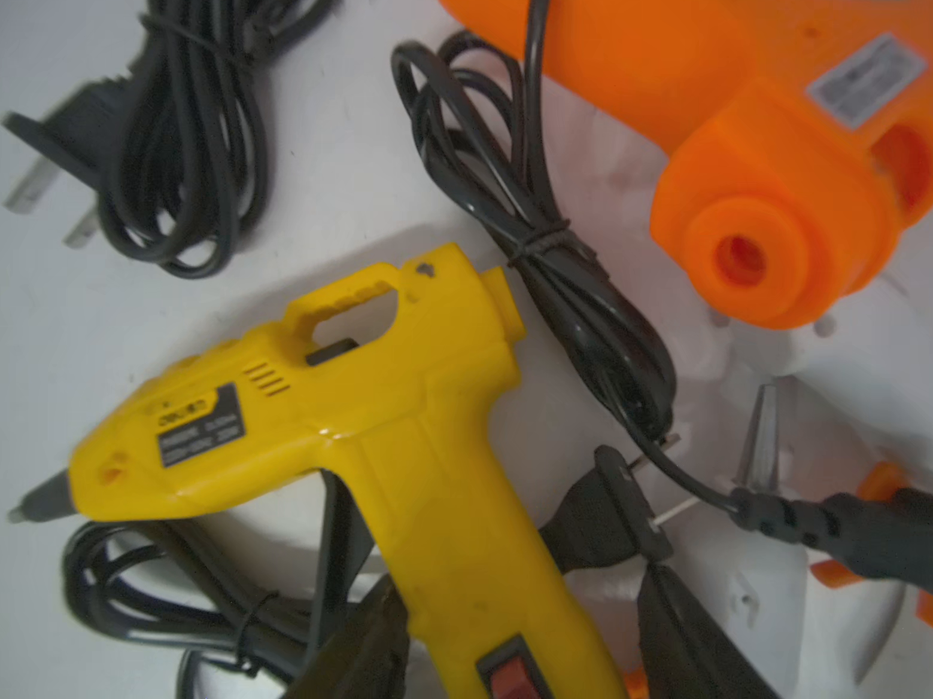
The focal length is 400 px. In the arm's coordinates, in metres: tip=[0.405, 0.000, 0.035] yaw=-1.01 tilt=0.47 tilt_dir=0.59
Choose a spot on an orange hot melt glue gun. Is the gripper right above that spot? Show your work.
Orange hot melt glue gun: pixel (818, 104)
Going straight down, the gripper lands at: (496, 579)
Offset right in the picture ≈ 0.052 m
Offset up in the picture ≈ 0.088 m
Picture right, in the arm's axes = (cos(yaw), sin(yaw)) = (cos(-1.01), sin(-1.01)) = (0.532, -0.847)
Picture up, in the arm's axes = (-sin(yaw), cos(yaw)) = (0.847, 0.532)
Move = offset right · picture right + offset up · picture up = 0.052 · (0.532, -0.847) + 0.088 · (0.847, 0.532) = (0.102, 0.003) m
New position = tip + move = (0.405, 0.000) + (0.102, 0.003) = (0.507, 0.003) m
Distance to move = √(0.102² + 0.003²) = 0.102 m
Lined up (within 0.02 m)? 0.102 ≥ 0.02, so no
